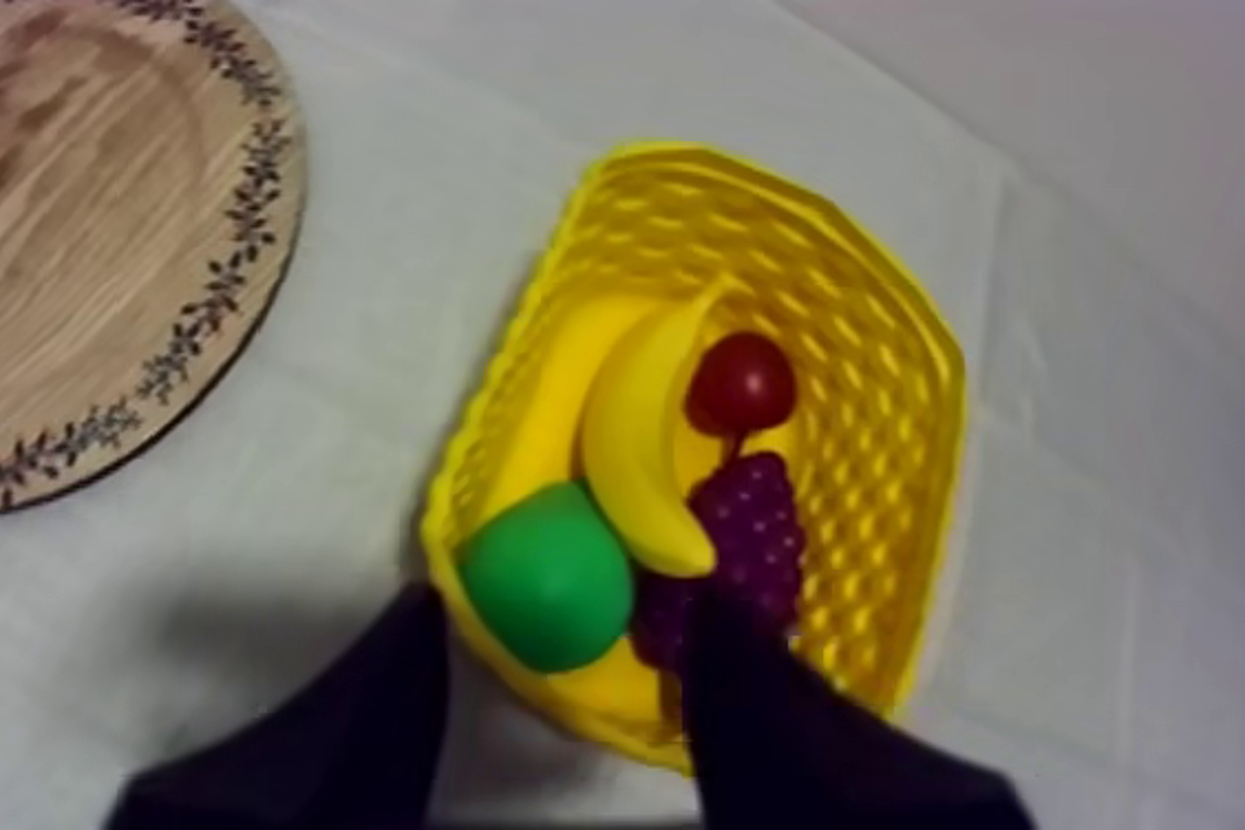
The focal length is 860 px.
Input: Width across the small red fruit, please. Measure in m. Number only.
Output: 0.051
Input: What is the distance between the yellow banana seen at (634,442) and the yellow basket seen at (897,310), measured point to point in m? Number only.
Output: 0.123
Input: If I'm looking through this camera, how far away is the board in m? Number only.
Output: 0.318
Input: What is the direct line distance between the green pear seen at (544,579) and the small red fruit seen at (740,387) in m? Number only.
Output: 0.128
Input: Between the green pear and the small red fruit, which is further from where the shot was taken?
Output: small red fruit
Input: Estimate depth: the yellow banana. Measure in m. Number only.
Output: 0.332
